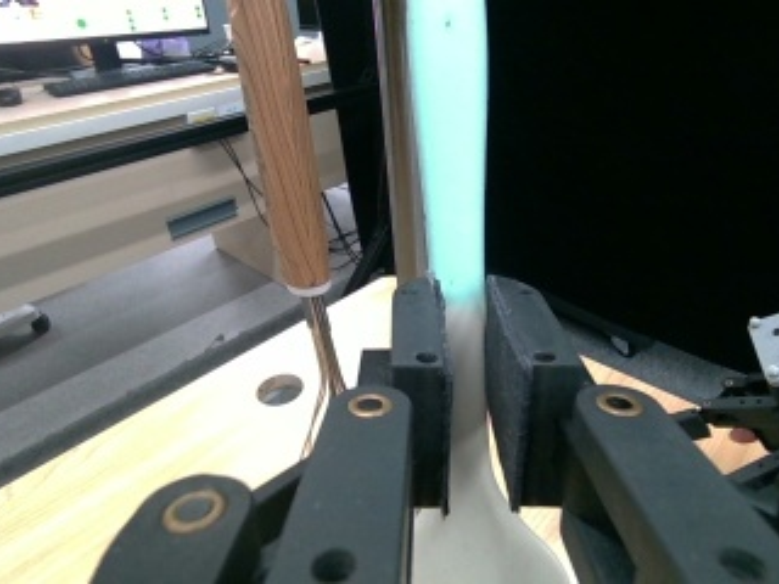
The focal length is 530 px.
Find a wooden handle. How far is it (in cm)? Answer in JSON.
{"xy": [261, 27], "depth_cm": 15.2}
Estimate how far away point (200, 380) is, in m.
0.580
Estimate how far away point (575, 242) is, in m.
1.369
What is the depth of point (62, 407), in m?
1.411
